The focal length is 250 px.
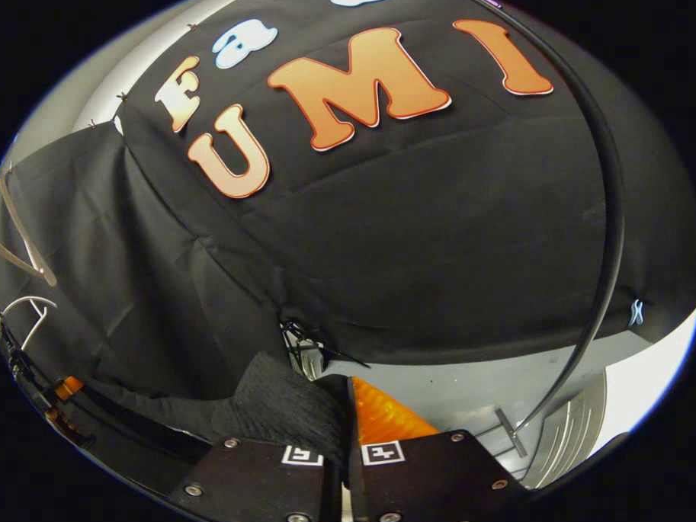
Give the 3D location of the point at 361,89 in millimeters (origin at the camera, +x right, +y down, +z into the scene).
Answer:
(40, -478, 455)

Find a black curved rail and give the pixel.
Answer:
(609, 213)

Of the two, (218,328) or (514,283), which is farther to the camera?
(218,328)

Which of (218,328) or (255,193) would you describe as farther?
(218,328)

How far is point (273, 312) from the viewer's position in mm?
1042

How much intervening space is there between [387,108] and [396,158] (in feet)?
0.495

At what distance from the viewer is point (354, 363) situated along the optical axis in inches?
52.67

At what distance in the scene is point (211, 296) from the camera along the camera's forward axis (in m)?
0.976

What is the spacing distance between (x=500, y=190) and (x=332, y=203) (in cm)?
47.7

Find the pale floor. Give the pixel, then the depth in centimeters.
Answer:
(457,389), 92.7 centimeters

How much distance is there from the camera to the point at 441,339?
968mm

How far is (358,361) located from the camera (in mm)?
1255

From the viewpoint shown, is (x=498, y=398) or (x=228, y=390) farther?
(x=228, y=390)

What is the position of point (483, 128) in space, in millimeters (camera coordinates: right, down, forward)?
(335, -367, 441)

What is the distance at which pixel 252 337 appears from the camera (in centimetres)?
109.5

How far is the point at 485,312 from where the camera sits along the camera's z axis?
799 millimetres

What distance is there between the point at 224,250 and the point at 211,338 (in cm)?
52.8

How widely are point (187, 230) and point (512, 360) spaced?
1.585 m

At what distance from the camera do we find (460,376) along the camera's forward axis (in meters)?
0.973
